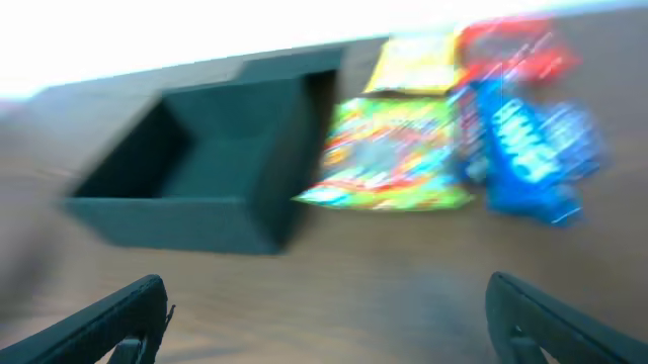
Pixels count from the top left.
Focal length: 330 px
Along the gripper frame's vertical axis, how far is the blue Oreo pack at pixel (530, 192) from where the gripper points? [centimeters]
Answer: Down: 3.7 cm.
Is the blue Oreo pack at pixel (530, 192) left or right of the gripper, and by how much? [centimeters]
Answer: Right: 15.4 cm.
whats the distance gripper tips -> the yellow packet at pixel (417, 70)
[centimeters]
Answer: 38.9 cm.
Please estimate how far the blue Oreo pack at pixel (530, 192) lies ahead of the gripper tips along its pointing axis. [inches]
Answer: 5.7 in.
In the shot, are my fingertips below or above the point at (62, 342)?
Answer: Above.
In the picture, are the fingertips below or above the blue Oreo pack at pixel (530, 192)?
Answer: Below.
